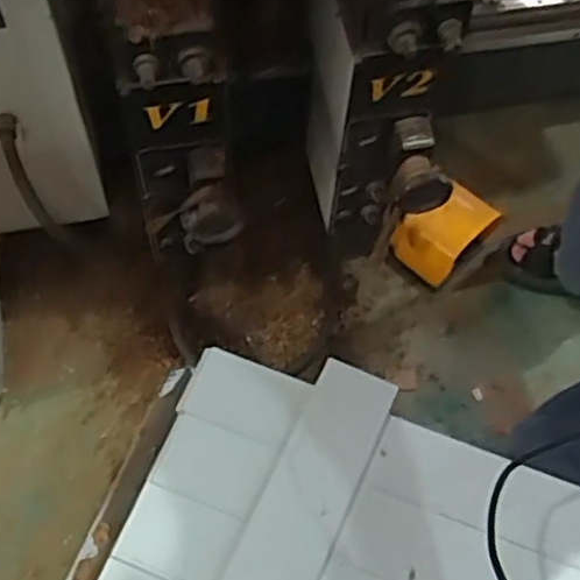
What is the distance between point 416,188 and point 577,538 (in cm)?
47.8

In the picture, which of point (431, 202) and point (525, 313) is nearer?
point (431, 202)

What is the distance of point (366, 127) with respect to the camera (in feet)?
3.412

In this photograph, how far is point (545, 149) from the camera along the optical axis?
148.8cm

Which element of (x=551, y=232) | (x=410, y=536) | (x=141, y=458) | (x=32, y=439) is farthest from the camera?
(x=551, y=232)

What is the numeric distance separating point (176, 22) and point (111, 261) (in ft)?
1.833

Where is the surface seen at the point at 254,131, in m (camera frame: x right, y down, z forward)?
(-0.057, -0.253, 1.256)

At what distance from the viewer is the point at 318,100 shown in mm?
1216

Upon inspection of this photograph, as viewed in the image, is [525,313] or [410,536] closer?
[410,536]

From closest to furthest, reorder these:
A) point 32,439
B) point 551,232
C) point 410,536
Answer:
1. point 410,536
2. point 32,439
3. point 551,232

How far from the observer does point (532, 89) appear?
4.557 feet

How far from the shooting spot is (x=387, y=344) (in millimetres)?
1268

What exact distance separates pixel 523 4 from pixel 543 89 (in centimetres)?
20.2

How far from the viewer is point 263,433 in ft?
2.535

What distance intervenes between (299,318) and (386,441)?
51.9cm

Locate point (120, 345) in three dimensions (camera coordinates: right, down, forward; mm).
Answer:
(-274, 90, 1243)

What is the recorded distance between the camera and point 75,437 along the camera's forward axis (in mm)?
1162

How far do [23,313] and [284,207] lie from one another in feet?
1.526

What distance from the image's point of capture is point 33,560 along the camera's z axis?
1068 mm

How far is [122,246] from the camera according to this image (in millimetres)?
1262

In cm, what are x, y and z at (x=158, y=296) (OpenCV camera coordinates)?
(-21.6, 1.1, 127.5)

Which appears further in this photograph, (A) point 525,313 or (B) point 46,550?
(A) point 525,313

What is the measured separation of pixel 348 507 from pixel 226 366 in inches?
7.63
